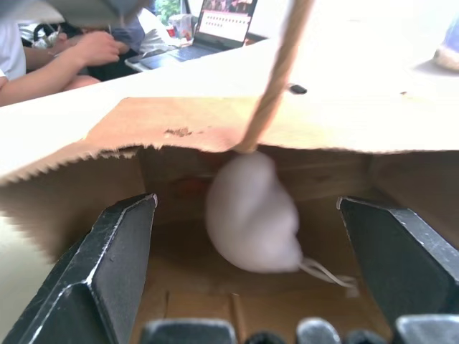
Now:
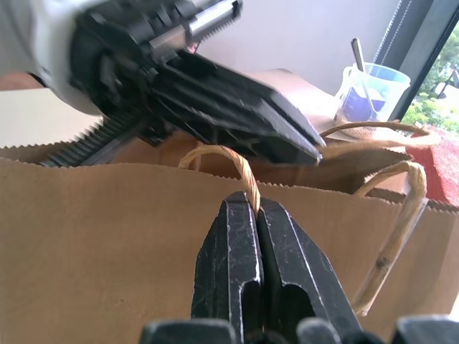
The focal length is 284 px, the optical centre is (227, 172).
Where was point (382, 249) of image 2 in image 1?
out of view
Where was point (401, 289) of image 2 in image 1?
out of view
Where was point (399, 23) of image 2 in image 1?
out of view
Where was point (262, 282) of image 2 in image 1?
on the gripper
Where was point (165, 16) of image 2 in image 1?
out of view
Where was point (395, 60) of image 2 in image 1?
out of view
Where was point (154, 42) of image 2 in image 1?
out of view
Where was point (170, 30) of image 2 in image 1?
out of view
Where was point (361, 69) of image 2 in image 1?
out of view
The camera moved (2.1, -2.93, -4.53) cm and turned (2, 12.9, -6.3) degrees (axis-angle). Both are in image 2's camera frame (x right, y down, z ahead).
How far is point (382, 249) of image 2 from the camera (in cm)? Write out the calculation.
Same point in image 1: out of view, so can't triangulate
Depth: about 11.6 cm
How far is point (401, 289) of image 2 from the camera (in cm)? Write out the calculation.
Same point in image 1: out of view, so can't triangulate
Depth: about 13.8 cm
